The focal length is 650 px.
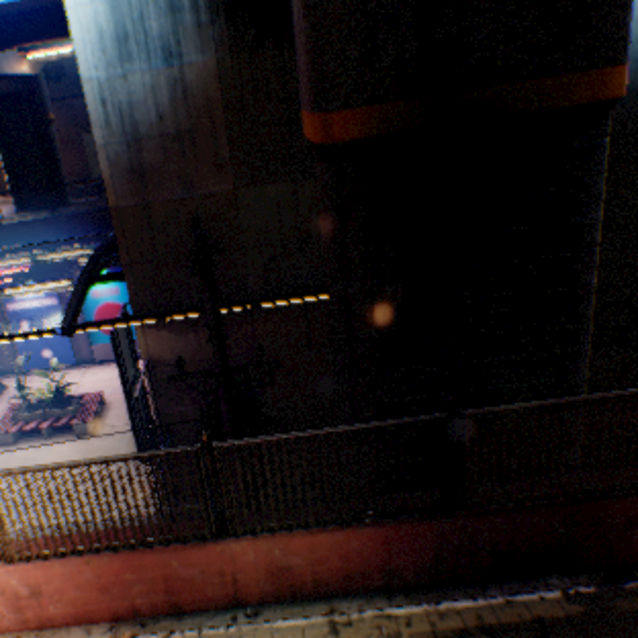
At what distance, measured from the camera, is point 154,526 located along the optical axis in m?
6.71

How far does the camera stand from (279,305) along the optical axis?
17.9m

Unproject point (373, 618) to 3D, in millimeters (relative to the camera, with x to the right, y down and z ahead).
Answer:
(545, 3317, 7118)

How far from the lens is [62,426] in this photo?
2416 cm

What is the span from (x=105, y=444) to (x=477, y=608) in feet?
60.8

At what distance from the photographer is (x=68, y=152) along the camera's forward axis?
4614 cm

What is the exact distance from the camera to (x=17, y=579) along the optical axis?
22.1 ft

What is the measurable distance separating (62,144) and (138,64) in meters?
34.3

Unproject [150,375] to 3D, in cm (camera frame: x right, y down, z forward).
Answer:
(-487, 161, 1786)

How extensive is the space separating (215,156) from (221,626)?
12.0 metres

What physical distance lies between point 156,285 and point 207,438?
1129 cm

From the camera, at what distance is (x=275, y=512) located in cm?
685

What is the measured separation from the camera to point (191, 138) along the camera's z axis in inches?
636

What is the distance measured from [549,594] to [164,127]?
13109 millimetres

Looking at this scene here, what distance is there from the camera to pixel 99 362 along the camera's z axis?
98.7 ft

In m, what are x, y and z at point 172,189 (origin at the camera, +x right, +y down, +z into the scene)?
(-3.82, -3.23, 16.45)

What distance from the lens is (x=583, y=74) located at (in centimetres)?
746
